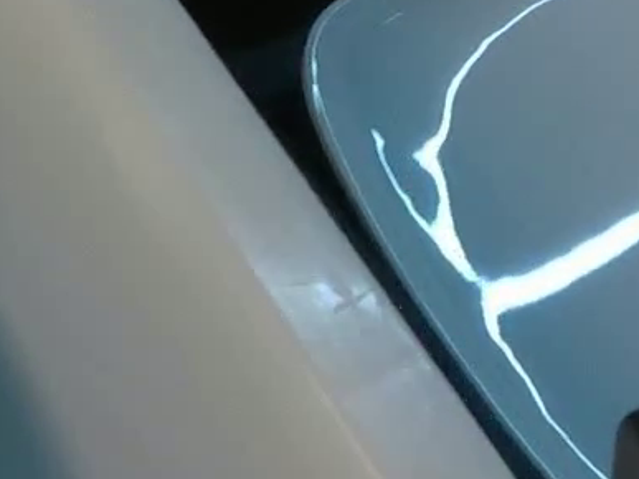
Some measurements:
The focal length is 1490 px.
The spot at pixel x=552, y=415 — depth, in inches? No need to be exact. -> 15 in
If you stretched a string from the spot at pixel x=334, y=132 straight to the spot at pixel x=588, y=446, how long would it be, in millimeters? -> 100 mm
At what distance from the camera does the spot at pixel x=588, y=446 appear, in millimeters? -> 383 mm
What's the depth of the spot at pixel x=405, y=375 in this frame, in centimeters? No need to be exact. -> 22 cm
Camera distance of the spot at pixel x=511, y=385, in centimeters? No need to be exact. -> 38 cm
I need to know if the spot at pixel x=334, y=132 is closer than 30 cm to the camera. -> No
